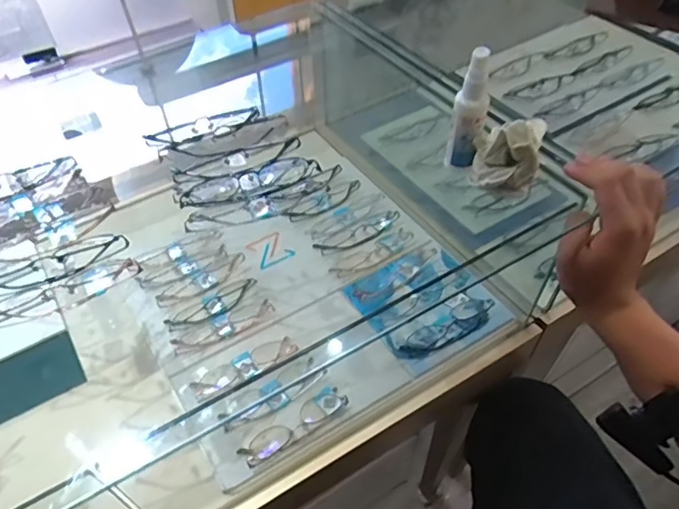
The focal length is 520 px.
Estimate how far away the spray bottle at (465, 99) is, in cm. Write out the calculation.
Edges: (482, 46), (459, 168)
True span ≈ 11.4 cm
Span in the image = √((482 − 459)² + (168 − 46)²) = 124 px
Distance = focal length × true span / span in the image = 520 × 11.4 / 124 = 47.8 cm
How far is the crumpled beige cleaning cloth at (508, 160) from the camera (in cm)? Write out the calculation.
Edges: (472, 160), (540, 160)
True span ≈ 6.2 cm
Span in the image = 540 − 472 = 68 px
Distance = focal length × true span / span in the image = 520 × 6.2 / 68 = 47.4 cm
